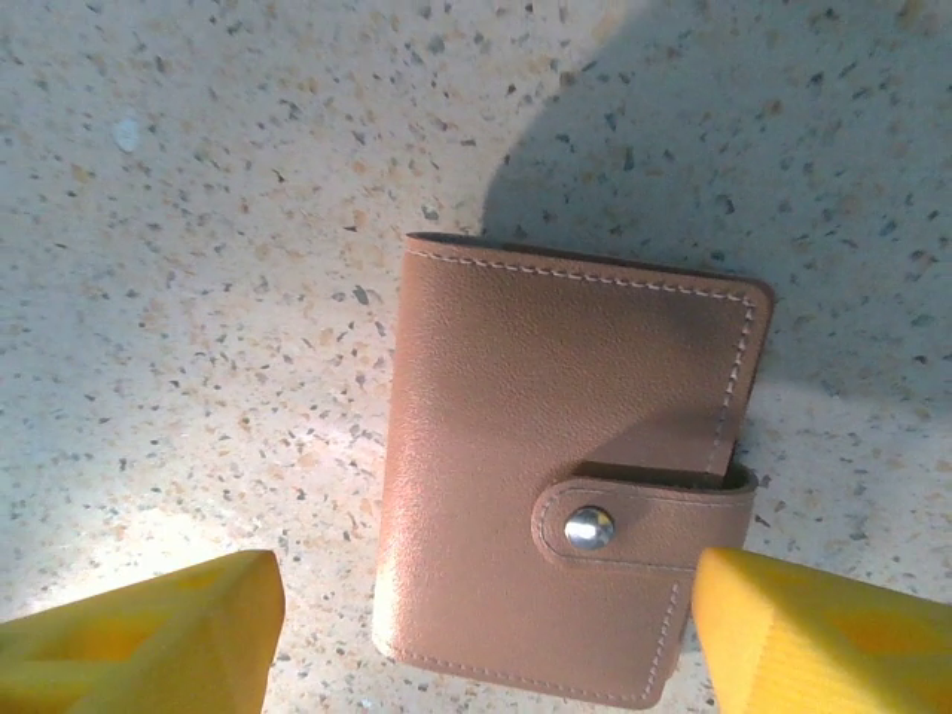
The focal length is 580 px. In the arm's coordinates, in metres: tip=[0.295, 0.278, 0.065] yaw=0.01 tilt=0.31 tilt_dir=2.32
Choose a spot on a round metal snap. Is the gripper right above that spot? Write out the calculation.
Round metal snap: pixel (589, 527)
Going straight down, the gripper lands at: (518, 491)
Gap right in the image ≈ 0.015 m
Gap up in the image ≈ -0.006 m
Image right, in the arm's axes = (cos(yaw), sin(yaw)) = (cos(0.01), sin(0.01)) = (1.000, 0.010)
Image up, in the arm's axes = (-sin(yaw), cos(yaw)) = (-0.010, 1.000)
Move = gap right * image right + gap up * image up = 0.015 * (1.000, 0.010) + (-0.006) * (-0.010, 1.000) = (0.015, -0.006) m
Target = tip + move = (0.295, 0.278) + (0.015, -0.006) = (0.310, 0.272) m
Length of the move = sqrt(0.015^2 + (-0.006)^2) = 0.016 m
Lined up (within 0.02 m)? 0.016 < 0.02, so yes
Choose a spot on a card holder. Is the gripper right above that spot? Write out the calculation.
Card holder: pixel (563, 482)
Going straight down, the gripper lands at: (518, 491)
Gap right in the image ≈ 0.009 m
Gap up in the image ≈ 0.003 m
Image right, in the arm's axes = (cos(yaw), sin(yaw)) = (cos(0.01), sin(0.01)) = (1.000, 0.010)
Image up, in the arm's axes = (-sin(yaw), cos(yaw)) = (-0.010, 1.000)
Move = gap right * image right + gap up * image up = 0.009 * (1.000, 0.010) + 0.003 * (-0.010, 1.000) = (0.009, 0.003) m
Target = tip + move = (0.295, 0.278) + (0.009, 0.003) = (0.304, 0.281) m
Length of the move = sqrt(0.009^2 + 0.003^2) = 0.009 m
Lined up (within 0.02 m)? 0.009 < 0.02, so yes
